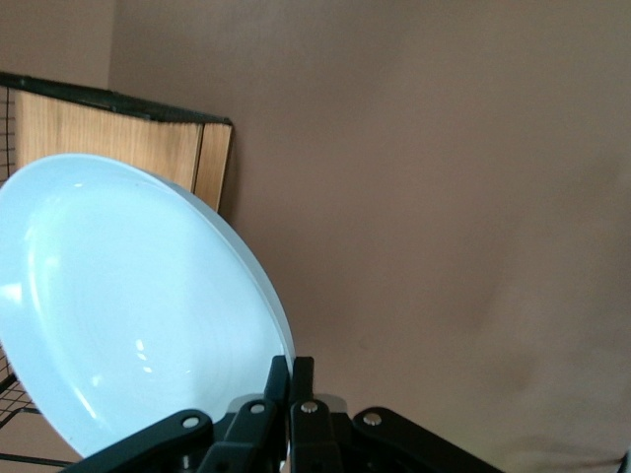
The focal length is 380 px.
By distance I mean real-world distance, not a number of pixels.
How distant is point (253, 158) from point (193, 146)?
0.540 ft

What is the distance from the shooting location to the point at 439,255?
0.54 metres

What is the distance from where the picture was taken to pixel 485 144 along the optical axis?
19.40 inches

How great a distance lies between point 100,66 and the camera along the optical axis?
45.4 cm

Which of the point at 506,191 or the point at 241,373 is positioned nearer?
the point at 241,373

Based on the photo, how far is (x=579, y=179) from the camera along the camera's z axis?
51.0 centimetres

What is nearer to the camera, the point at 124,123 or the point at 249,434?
the point at 249,434

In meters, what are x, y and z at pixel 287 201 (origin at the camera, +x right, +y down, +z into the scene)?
(-0.041, -0.049, 0.510)

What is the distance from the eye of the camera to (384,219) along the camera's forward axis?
520 mm

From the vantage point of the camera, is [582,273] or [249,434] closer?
[249,434]

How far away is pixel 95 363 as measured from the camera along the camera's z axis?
0.20m

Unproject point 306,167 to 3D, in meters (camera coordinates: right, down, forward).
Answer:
(-0.016, -0.092, 0.497)

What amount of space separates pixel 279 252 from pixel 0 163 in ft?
1.23

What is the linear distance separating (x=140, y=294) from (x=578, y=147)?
55.1 centimetres

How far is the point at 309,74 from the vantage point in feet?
1.52

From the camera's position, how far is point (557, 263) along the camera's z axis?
54.5 centimetres

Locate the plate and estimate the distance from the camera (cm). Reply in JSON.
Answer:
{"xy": [128, 306], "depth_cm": 18.3}

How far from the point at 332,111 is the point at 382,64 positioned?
0.266 ft
